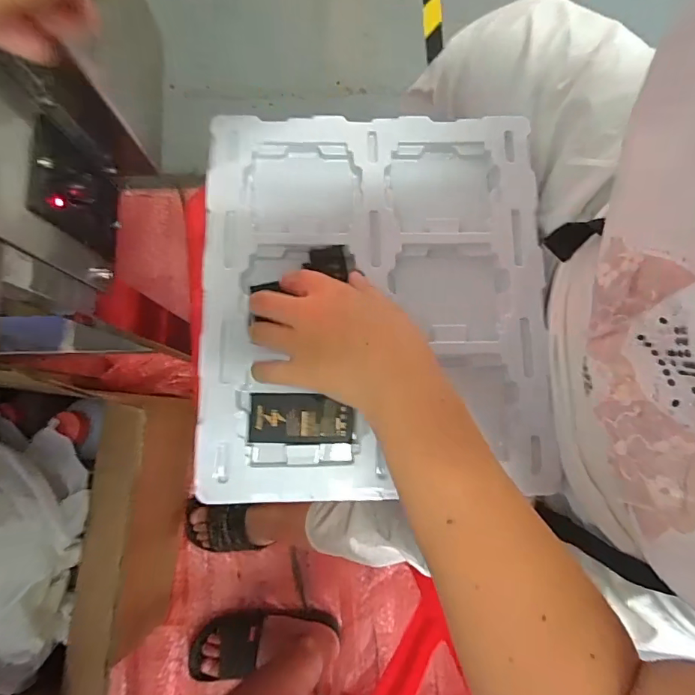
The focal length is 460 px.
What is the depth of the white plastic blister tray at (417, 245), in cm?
38.0
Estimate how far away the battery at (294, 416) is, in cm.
36.1
